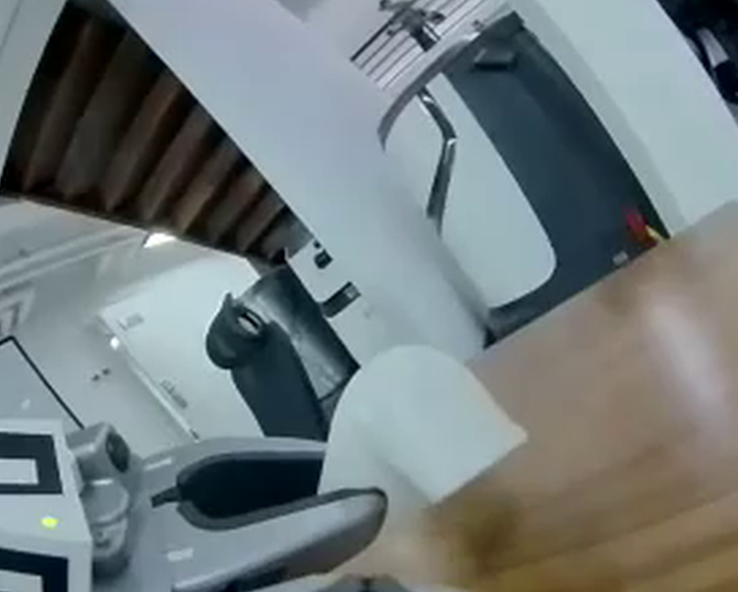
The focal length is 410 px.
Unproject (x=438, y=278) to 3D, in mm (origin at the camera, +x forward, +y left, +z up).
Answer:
(1697, -285, 76)

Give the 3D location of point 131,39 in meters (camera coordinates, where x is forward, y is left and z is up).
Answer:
(1.751, 1.136, 1.295)

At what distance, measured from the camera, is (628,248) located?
1.192 m

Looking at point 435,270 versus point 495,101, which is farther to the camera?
point 435,270

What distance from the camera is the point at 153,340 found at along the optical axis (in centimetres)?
351.0

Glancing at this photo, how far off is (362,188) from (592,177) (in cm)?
84.0

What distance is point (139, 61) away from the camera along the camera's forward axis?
1880mm

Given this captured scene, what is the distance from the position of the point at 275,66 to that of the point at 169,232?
1478 millimetres

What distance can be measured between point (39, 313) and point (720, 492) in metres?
3.943

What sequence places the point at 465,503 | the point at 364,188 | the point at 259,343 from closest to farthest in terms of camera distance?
the point at 465,503
the point at 259,343
the point at 364,188

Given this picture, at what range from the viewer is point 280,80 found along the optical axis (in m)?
1.752

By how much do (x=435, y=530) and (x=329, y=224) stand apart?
1103mm

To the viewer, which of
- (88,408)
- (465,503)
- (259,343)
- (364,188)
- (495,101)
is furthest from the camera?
(88,408)

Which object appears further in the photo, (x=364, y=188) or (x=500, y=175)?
(x=364, y=188)

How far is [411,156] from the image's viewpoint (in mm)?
1428

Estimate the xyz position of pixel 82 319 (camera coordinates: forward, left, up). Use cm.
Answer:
(311.7, 244.9, -11.9)

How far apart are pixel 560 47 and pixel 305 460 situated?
40.39 inches

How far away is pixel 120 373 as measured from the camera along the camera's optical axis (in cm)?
311.0

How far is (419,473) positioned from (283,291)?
2.183 m

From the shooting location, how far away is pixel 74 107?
1.882 meters

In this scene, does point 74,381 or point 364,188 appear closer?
point 364,188

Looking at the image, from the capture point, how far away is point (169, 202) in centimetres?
263.5

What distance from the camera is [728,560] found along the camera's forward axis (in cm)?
12.6
